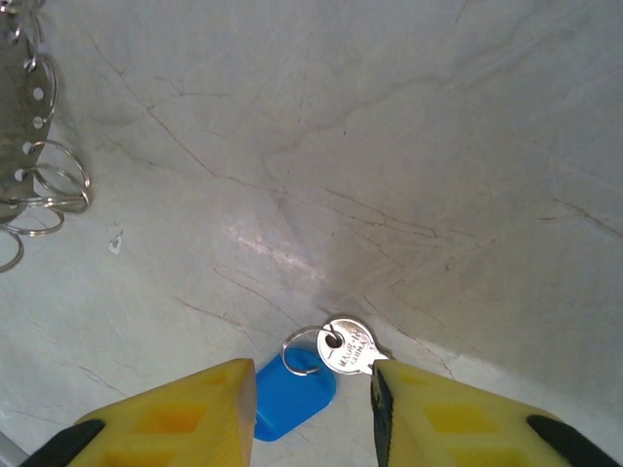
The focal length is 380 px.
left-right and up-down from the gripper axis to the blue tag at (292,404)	Left 1 cm and down 3 cm
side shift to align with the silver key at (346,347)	Right 1 cm
